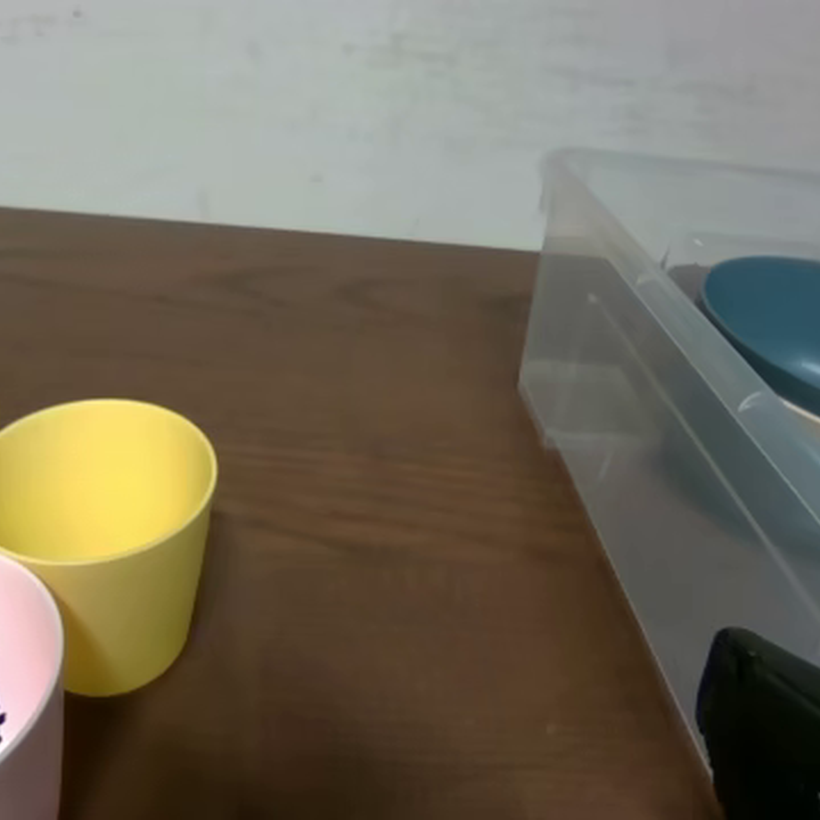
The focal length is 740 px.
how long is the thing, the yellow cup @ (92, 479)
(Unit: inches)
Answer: 3.7
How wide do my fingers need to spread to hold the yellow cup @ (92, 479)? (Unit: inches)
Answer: 2.5
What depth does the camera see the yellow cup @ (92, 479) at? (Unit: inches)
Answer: 10.8
